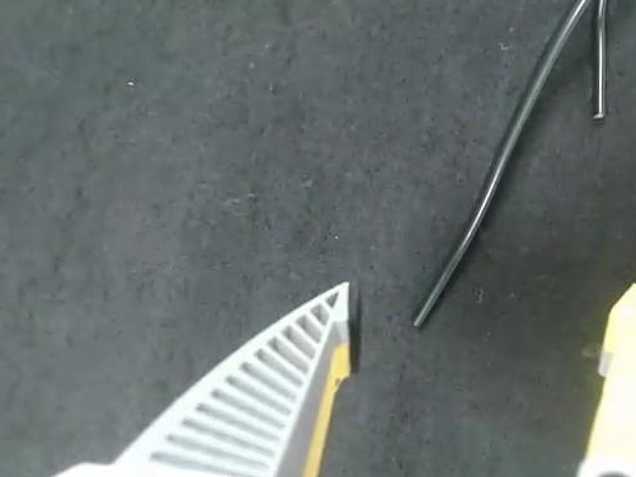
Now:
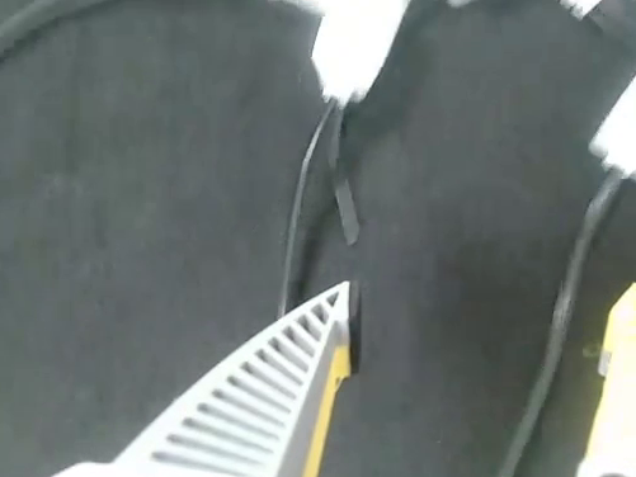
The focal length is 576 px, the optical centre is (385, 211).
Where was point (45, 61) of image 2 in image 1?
out of view
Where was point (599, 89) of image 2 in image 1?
out of view
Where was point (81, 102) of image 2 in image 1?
out of view
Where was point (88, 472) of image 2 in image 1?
on the gripper
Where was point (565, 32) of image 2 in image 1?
out of view
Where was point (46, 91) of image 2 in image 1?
out of view
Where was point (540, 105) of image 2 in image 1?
out of view
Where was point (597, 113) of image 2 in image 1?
out of view
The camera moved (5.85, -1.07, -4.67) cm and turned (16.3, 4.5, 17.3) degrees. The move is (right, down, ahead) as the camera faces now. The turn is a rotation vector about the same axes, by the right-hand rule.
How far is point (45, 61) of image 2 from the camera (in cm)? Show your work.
Same point in image 1: out of view, so can't triangulate
Estimated depth ≈ 24.8 cm
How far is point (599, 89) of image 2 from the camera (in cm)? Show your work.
Same point in image 1: out of view, so can't triangulate
Estimated depth ≈ 26.5 cm
